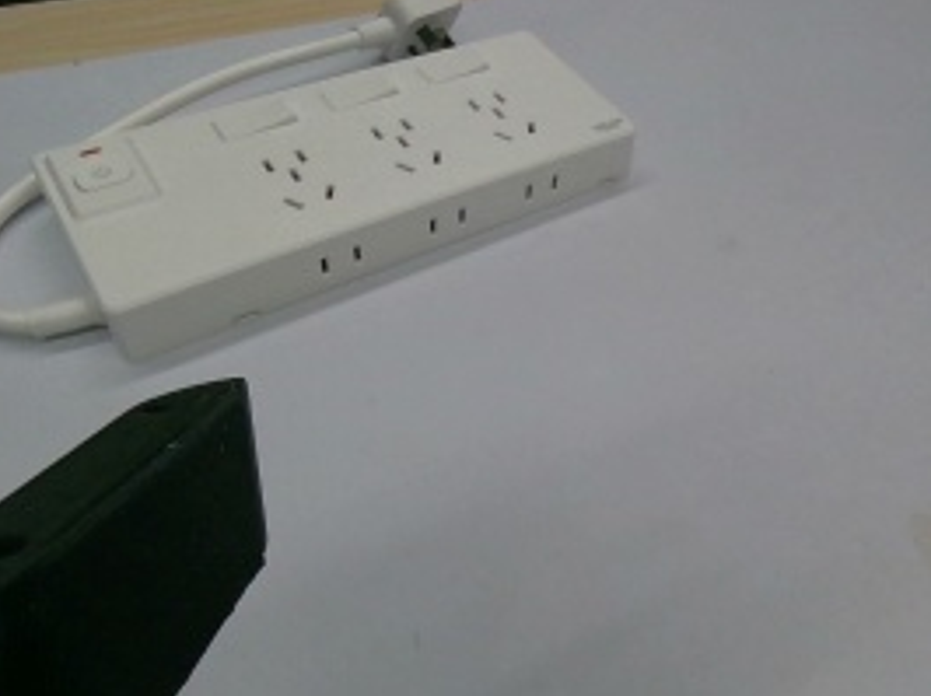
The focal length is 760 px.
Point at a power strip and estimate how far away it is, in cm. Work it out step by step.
Location: (232, 208)
Endpoints: (81, 260), (589, 90)
Size in pixels = √((589 - 81)² + (260 - 90)²) = 536 px
Physical size ≈ 20.2 cm
Distance from the camera = focal length · physical size / size in pixels = 760 · 20.2 / 536 = 28.6 cm
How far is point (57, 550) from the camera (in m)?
0.061
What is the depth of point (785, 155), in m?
0.356
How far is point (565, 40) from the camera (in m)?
0.389
